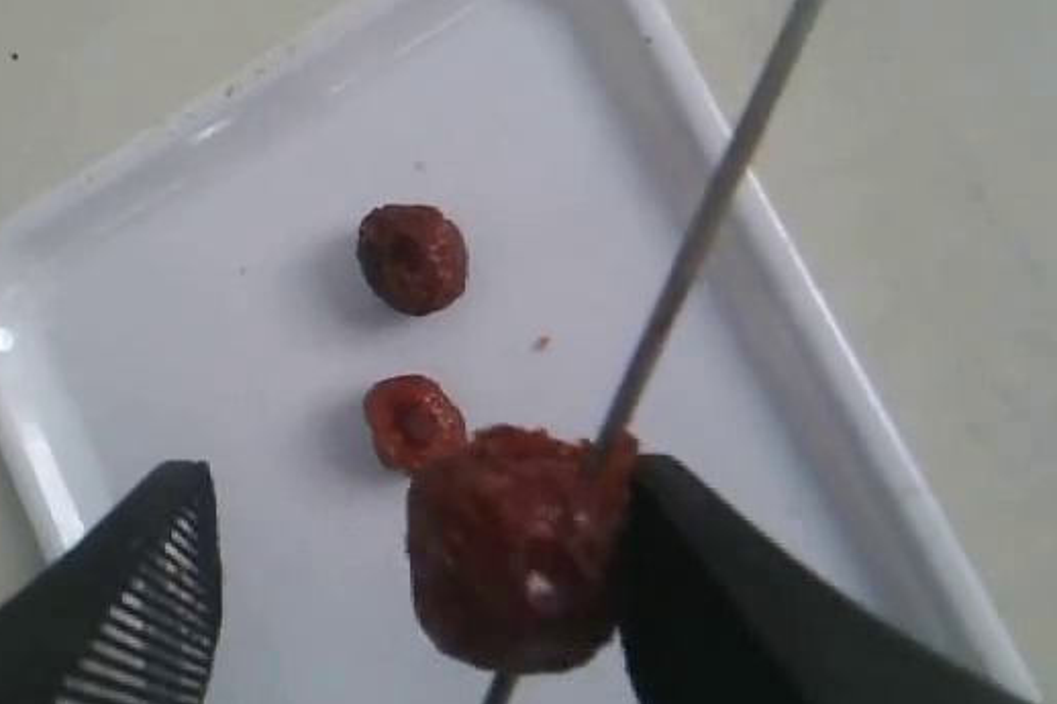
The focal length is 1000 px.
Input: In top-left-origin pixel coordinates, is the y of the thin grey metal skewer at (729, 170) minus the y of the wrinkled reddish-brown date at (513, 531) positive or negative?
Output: negative
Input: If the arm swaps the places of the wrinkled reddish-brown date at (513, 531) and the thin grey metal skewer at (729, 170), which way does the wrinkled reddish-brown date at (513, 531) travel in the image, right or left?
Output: right
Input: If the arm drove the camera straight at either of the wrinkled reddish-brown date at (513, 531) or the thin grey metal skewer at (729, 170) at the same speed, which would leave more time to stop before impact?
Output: the thin grey metal skewer
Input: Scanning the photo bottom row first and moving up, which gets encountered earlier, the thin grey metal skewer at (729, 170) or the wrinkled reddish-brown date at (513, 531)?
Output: the wrinkled reddish-brown date
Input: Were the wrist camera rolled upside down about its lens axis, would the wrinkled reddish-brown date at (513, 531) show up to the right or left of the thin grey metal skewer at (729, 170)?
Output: right
